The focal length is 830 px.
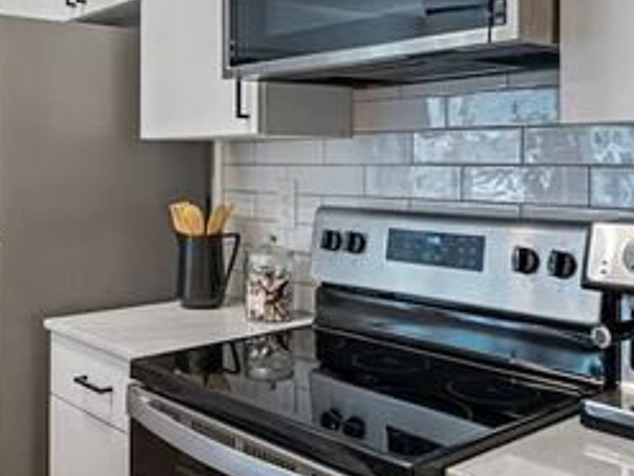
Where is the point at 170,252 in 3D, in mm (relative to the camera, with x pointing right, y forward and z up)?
(-426, 2367, -37)

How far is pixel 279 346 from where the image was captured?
1861 mm

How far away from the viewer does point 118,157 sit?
2.23 m

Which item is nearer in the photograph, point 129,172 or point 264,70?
point 264,70

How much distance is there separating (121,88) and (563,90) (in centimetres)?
129

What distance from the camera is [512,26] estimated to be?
1.25m

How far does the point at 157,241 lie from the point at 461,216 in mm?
931

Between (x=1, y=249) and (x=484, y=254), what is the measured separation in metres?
1.15

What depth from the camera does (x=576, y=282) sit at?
1552 millimetres

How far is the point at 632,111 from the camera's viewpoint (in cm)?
125

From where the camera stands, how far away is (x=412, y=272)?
1.84 m

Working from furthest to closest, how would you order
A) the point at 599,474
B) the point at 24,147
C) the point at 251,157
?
the point at 251,157, the point at 24,147, the point at 599,474

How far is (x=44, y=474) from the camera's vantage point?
85.3 inches

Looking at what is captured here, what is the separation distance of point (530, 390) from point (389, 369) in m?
0.27

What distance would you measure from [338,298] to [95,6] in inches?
45.3

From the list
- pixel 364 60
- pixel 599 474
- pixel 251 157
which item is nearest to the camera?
pixel 599 474

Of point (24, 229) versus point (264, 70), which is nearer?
point (264, 70)

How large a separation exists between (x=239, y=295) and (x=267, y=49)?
95 centimetres

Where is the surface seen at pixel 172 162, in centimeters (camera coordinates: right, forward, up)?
(-42, 235, 22)

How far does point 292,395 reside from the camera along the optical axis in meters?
1.49

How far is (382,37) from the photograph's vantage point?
1440mm

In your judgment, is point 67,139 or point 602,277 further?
point 67,139

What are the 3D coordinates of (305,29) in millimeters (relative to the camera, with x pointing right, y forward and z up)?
(-25, 1599, 408)
